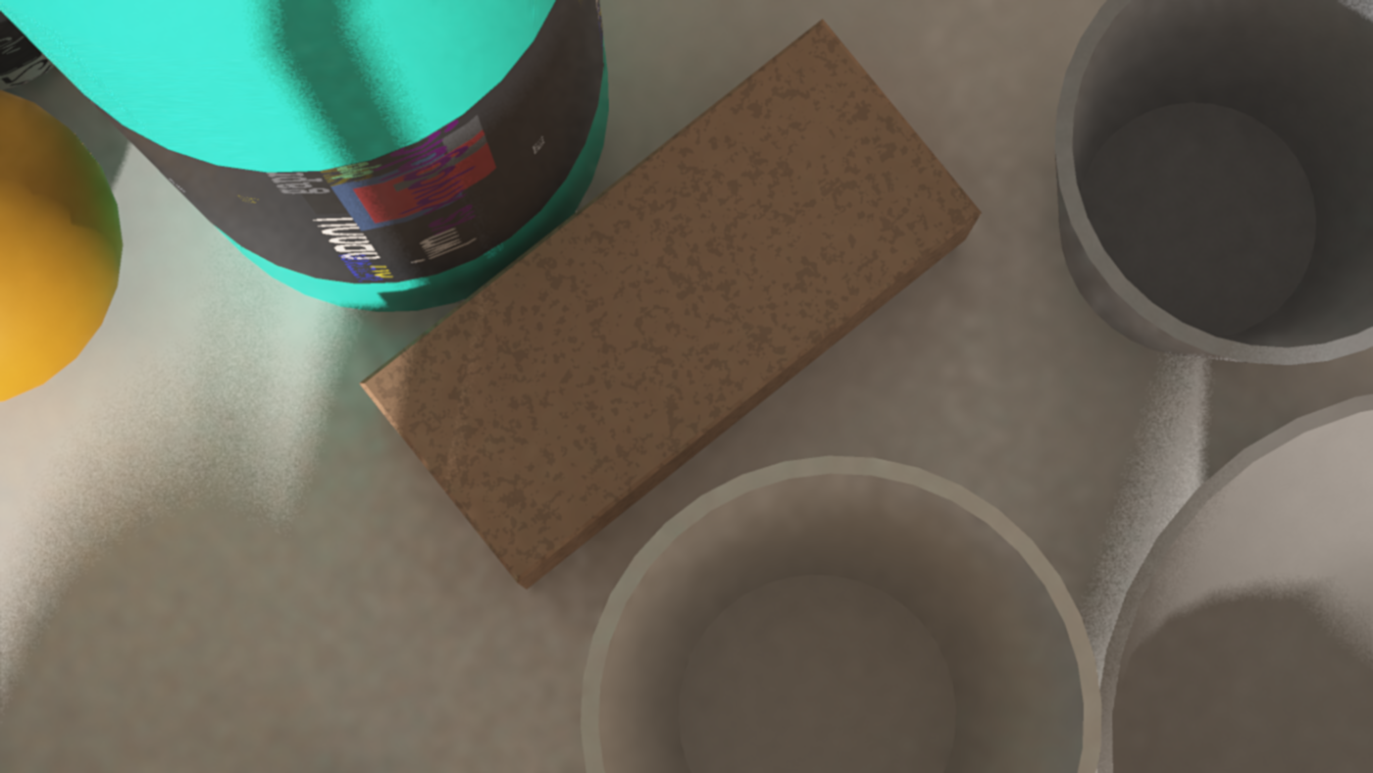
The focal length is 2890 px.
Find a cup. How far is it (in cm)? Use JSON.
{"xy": [1223, 176], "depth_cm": 58.3}
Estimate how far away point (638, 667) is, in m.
0.518
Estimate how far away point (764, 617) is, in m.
0.573
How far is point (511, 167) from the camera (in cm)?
49.0
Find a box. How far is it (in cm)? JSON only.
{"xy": [673, 304], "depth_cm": 54.9}
